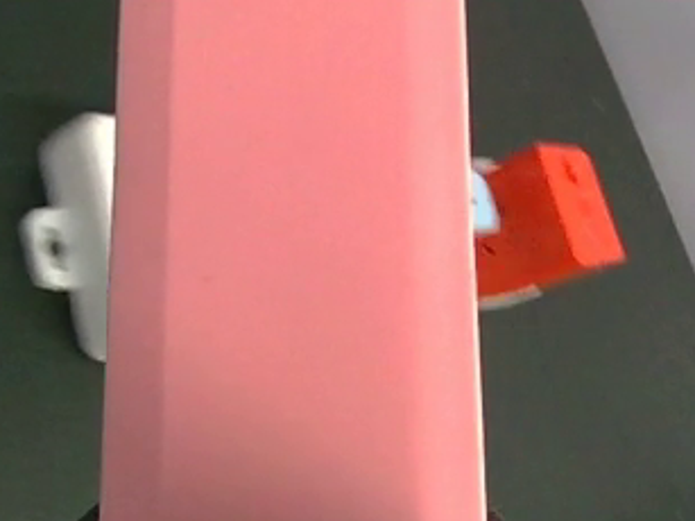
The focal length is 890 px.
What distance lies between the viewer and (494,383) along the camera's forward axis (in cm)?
49.0

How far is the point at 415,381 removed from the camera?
0.071 metres

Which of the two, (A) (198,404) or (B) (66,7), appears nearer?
(A) (198,404)

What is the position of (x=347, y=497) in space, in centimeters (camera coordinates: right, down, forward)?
(0.0, 1.8, 6.9)

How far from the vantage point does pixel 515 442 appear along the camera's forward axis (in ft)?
1.601

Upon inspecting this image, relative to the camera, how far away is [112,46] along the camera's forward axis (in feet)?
1.126

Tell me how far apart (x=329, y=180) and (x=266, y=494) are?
2.5 centimetres

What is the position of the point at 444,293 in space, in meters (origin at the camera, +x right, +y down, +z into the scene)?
(0.008, 0.003, 0.073)

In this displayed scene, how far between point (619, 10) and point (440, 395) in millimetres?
911

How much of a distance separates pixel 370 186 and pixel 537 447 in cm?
45.9

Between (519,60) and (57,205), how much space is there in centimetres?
47.4

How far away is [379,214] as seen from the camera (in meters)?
0.073

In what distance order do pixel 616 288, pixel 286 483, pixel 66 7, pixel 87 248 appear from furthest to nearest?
pixel 616 288, pixel 66 7, pixel 87 248, pixel 286 483

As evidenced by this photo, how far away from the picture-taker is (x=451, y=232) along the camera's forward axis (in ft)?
0.244

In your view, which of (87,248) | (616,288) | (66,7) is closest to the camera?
(87,248)

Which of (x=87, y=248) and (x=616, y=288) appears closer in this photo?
(x=87, y=248)

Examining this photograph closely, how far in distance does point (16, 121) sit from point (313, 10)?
24.8 centimetres

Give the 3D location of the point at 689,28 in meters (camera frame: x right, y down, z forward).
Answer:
(0.330, -0.225, 0.876)

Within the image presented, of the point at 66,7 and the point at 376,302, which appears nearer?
the point at 376,302

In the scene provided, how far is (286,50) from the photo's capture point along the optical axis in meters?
0.074

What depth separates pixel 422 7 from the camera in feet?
0.252

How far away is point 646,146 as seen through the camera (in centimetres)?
91.7

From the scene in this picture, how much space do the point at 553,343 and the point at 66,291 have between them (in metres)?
0.357
